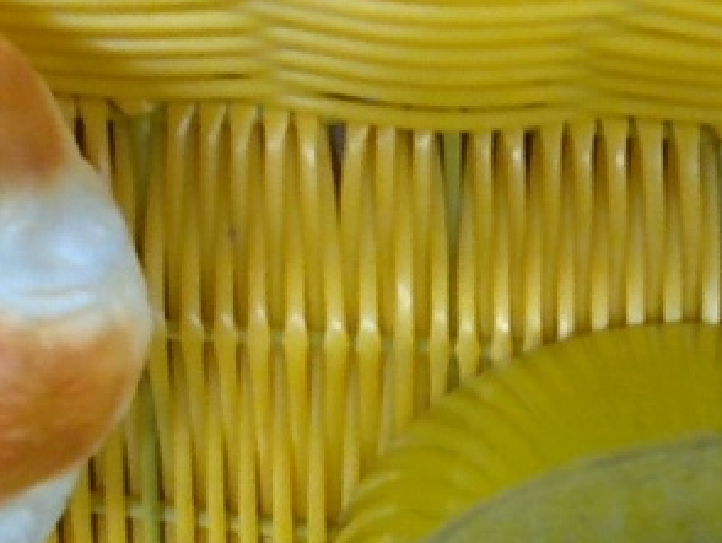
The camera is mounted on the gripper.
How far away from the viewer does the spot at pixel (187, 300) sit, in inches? 5.9
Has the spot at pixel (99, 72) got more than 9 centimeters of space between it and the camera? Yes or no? yes
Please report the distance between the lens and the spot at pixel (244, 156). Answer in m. 0.146
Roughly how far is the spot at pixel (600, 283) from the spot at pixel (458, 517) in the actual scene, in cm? 5.4
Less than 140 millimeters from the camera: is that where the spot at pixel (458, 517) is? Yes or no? yes
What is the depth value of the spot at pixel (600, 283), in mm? 143
